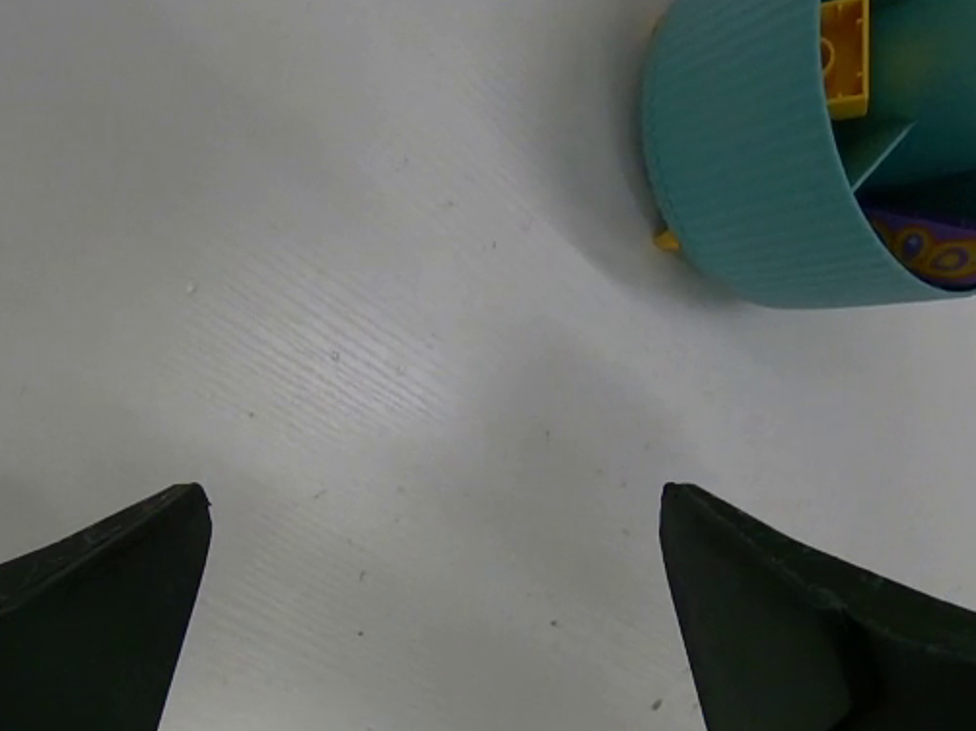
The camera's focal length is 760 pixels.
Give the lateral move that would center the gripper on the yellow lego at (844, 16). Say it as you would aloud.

Thirteen centimetres to the right

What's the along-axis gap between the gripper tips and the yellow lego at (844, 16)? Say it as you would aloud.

Sixteen centimetres

